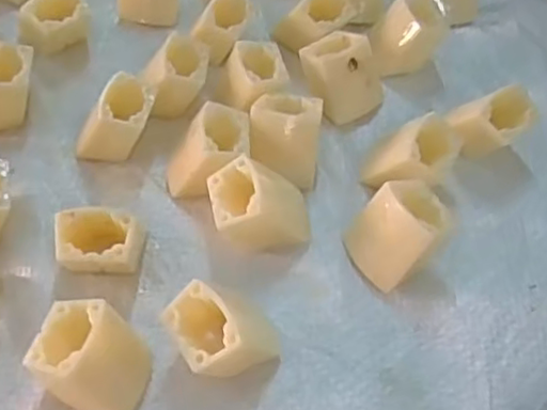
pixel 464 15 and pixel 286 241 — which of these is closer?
pixel 286 241

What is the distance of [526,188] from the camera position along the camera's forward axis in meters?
0.377

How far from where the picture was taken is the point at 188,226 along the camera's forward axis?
0.350 meters

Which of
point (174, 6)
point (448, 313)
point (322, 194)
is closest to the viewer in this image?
point (448, 313)

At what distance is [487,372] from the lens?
31.0 centimetres

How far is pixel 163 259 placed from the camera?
13.34 inches

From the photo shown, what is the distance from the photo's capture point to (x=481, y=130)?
362mm

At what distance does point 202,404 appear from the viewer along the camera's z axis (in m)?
0.298

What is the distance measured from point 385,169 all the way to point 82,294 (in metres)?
0.159

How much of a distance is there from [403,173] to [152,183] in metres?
0.129

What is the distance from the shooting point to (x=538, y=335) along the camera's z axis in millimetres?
322

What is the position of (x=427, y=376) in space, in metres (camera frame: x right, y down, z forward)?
(0.068, 0.076, 0.311)

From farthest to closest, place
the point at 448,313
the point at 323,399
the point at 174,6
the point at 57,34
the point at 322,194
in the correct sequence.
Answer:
the point at 174,6
the point at 57,34
the point at 322,194
the point at 448,313
the point at 323,399

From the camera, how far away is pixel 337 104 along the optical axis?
0.394 meters

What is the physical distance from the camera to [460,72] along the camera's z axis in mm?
432

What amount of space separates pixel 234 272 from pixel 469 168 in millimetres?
143

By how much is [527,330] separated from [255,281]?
0.126 meters

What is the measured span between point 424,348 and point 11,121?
0.247 metres

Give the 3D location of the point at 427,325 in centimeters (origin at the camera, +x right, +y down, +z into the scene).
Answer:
(7.1, 5.5, 32.5)

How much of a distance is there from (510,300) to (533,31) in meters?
0.203

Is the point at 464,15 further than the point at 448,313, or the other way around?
the point at 464,15

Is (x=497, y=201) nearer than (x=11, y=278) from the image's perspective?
No

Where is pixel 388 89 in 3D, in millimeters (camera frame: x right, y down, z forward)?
(69, -69, 422)
